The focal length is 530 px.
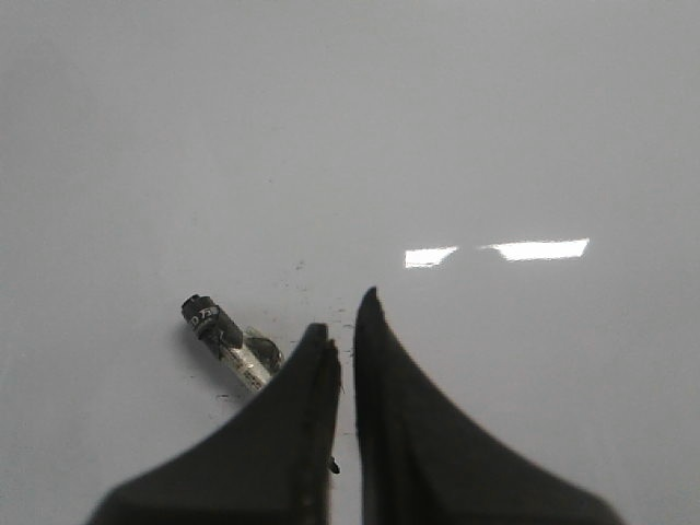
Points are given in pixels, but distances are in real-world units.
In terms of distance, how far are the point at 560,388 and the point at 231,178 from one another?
252mm

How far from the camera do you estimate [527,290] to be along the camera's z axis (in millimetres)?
348

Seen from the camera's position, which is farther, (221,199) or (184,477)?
(221,199)

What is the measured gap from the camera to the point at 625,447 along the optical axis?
33.5 cm

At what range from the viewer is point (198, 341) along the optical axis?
1.154 ft

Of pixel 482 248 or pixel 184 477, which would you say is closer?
pixel 184 477

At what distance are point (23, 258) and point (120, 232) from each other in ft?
0.216

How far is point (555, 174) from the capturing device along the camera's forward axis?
35.5cm

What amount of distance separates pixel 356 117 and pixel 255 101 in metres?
0.069

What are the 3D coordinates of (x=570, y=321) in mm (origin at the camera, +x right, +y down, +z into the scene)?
(141, 53, 346)

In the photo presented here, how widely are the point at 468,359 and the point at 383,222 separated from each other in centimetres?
10.4

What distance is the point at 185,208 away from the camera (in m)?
0.358

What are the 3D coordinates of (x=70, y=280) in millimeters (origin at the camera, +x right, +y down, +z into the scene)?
(-184, 28, 356)

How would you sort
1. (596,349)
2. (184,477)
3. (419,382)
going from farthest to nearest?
(596,349)
(419,382)
(184,477)

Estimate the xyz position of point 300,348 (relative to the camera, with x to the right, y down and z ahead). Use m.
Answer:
(-0.010, 0.023, 0.110)

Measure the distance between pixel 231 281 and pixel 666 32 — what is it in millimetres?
333

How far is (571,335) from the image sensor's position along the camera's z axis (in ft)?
1.131

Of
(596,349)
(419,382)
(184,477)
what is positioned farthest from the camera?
(596,349)

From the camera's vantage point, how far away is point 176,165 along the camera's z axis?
36.1 centimetres

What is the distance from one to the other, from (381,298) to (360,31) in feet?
0.589

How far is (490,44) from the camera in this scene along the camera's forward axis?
360mm

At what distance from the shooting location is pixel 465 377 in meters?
0.344

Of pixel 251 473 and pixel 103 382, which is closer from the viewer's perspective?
pixel 251 473
